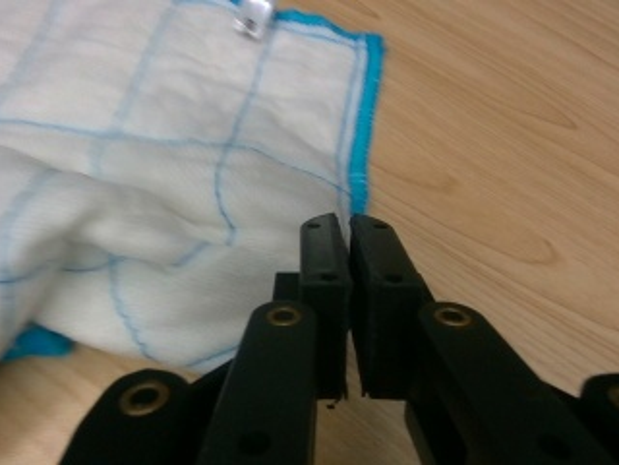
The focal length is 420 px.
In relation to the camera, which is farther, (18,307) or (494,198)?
(494,198)

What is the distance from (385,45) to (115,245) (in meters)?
0.147

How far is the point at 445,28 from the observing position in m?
0.197

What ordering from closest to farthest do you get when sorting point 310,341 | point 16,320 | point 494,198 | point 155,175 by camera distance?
point 310,341, point 16,320, point 155,175, point 494,198

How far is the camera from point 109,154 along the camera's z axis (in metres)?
0.130

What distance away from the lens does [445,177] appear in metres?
0.158

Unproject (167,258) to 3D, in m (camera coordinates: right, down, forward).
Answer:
(-0.034, 0.006, 0.100)

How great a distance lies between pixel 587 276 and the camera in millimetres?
145

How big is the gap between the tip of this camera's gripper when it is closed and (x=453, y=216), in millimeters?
59

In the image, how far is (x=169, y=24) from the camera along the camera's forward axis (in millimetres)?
179

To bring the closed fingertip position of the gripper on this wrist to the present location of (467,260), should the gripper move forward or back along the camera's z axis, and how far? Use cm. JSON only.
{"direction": "forward", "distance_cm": 3.0}

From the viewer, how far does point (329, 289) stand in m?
0.075

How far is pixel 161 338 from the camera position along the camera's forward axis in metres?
0.095

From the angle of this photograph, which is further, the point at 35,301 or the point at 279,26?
the point at 279,26

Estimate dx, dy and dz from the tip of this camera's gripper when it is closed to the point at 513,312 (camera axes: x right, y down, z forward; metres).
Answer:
(0.059, 0.019, 0.023)

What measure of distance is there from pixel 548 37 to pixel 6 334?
0.792 ft

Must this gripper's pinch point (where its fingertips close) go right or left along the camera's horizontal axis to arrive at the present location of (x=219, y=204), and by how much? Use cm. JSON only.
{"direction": "left", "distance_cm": 3.2}

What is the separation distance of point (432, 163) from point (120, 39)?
0.137 metres

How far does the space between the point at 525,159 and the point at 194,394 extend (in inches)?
6.07

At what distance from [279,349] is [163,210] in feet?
0.212

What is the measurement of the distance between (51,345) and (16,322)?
0.047ft

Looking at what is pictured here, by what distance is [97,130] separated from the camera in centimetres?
14.5

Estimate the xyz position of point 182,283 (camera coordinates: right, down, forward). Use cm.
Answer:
(-3.0, 1.2, 9.8)

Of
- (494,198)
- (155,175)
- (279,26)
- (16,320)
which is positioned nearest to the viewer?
(16,320)

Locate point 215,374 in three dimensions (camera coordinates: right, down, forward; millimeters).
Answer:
(-15, 23, 67)

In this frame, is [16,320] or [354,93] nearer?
[16,320]

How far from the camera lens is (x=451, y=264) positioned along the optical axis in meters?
0.141
